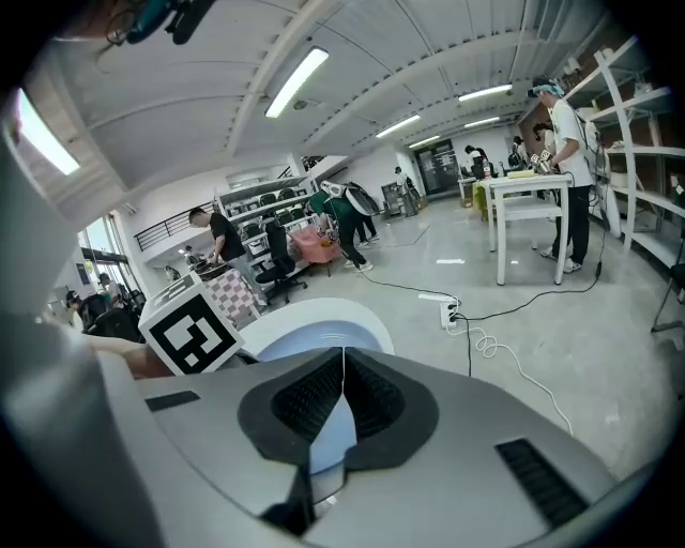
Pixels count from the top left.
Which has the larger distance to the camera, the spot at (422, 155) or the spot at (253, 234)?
the spot at (422, 155)

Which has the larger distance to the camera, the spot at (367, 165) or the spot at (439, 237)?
the spot at (367, 165)

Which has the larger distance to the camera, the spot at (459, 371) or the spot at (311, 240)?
the spot at (311, 240)

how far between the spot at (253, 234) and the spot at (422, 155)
19.4 feet

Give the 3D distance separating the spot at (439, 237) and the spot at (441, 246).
1.4 feet

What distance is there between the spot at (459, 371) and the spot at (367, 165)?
19.1 feet

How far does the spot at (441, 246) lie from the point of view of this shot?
6.7 feet

